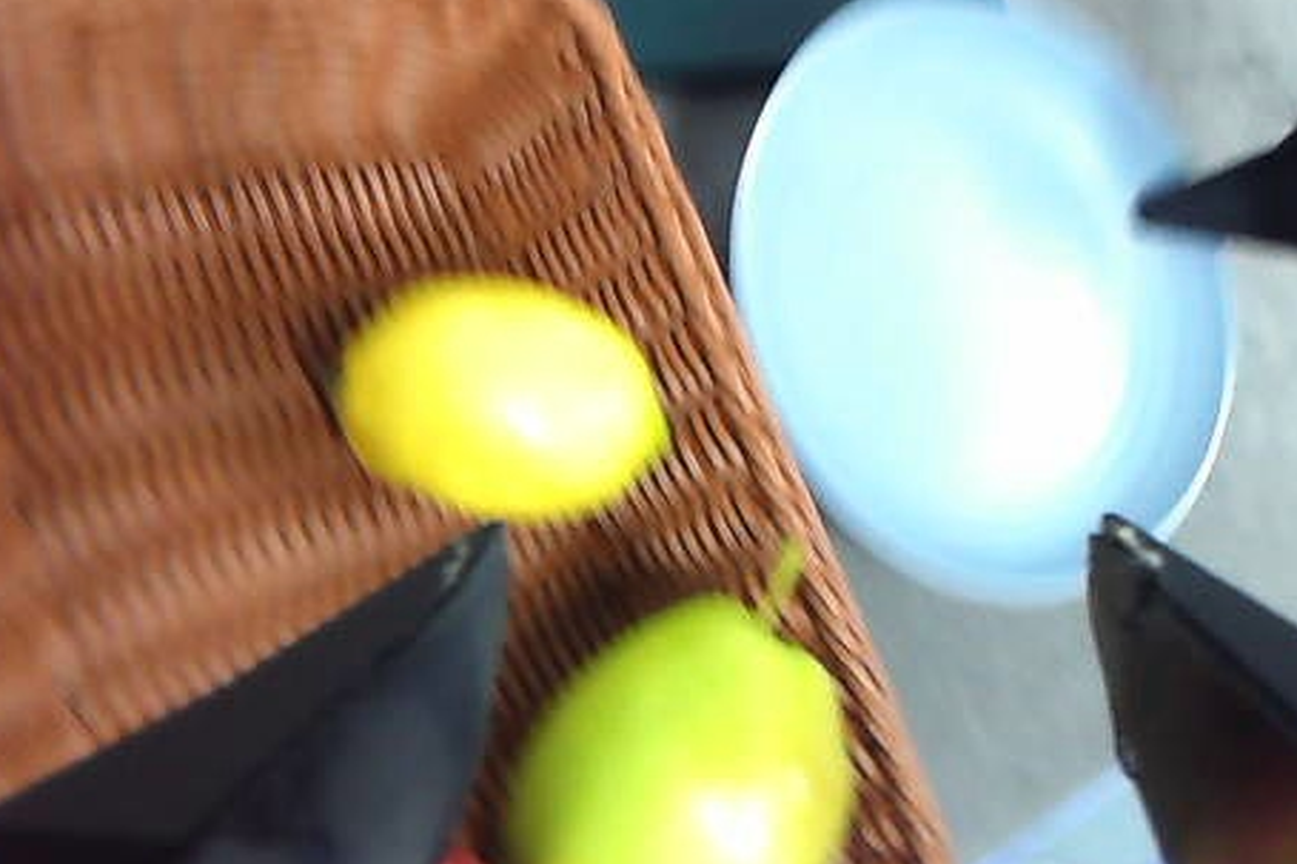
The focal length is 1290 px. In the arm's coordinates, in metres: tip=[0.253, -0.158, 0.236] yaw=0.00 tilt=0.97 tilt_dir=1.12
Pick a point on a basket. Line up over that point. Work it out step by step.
Basket: at (163, 169)
Going straight down, the gripper lands at: (298, 798)
Error right in the picture: about -0.060 m
Error up in the picture: about 0.144 m
Picture right, in the arm's axes = (cos(yaw), sin(yaw)) = (cos(0.00), sin(0.00)) = (1.000, 0.000)
Picture up, in the arm's axes = (-sin(yaw), cos(yaw)) = (0.000, 1.000)
Move = error right * picture right + error up * picture up = -0.060 * (1.000, 0.000) + 0.144 * (0.000, 1.000) = (-0.060, 0.144) m
New position = tip + move = (0.253, -0.158) + (-0.060, 0.144) = (0.193, -0.014) m
Length of the move = sqrt((-0.060)^2 + 0.144^2) = 0.156 m
Lined up already (within 0.02 m)? 0.156 >= 0.02, so no
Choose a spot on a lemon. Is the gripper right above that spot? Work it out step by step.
Lemon: at (491, 397)
Going straight down, the gripper lands at: (298, 798)
Error right in the picture: about 0.015 m
Error up in the picture: about 0.080 m
Picture right, in the arm's axes = (cos(yaw), sin(yaw)) = (cos(0.00), sin(0.00)) = (1.000, 0.000)
Picture up, in the arm's axes = (-sin(yaw), cos(yaw)) = (0.000, 1.000)
Move = error right * picture right + error up * picture up = 0.015 * (1.000, 0.000) + 0.080 * (0.000, 1.000) = (0.015, 0.080) m
New position = tip + move = (0.253, -0.158) + (0.015, 0.080) = (0.268, -0.078) m
Length of the move = sqrt(0.015^2 + 0.080^2) = 0.081 m
Lined up (within 0.02 m)? 0.081 >= 0.02, so no
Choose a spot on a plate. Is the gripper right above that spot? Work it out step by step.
Plate: at (993, 357)
Going straight down, the gripper lands at: (298, 798)
Error right in the picture: about 0.222 m
Error up in the picture: about 0.164 m
Picture right, in the arm's axes = (cos(yaw), sin(yaw)) = (cos(0.00), sin(0.00)) = (1.000, 0.000)
Picture up, in the arm's axes = (-sin(yaw), cos(yaw)) = (0.000, 1.000)
Move = error right * picture right + error up * picture up = 0.222 * (1.000, 0.000) + 0.164 * (0.000, 1.000) = (0.222, 0.164) m
New position = tip + move = (0.253, -0.158) + (0.222, 0.164) = (0.475, 0.006) m
Length of the move = sqrt(0.222^2 + 0.164^2) = 0.276 m
Lined up (within 0.02 m)? 0.276 >= 0.02, so no
